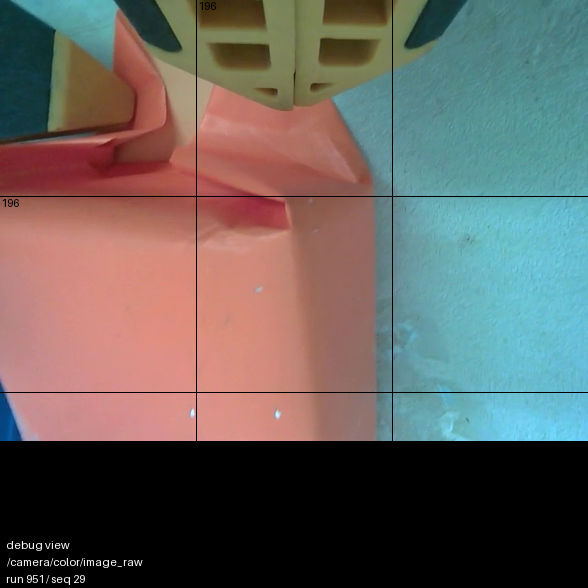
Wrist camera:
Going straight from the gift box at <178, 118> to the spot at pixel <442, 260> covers 12.2 cm.
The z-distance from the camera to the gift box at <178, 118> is 15.4 cm.
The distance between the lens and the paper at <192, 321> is 8.7 cm.
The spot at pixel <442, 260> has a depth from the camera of 13.3 cm.
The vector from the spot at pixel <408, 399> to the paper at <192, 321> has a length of 11.8 cm.
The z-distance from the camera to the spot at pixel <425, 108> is 11.9 cm.
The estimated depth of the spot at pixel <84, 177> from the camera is 12.5 cm.
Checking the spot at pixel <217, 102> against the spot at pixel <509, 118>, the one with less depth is the spot at pixel <509, 118>.
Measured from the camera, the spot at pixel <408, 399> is 16.0 cm away.
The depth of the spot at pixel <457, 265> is 13.1 cm.
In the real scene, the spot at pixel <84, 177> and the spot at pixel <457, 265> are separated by 13.8 cm, point to point.
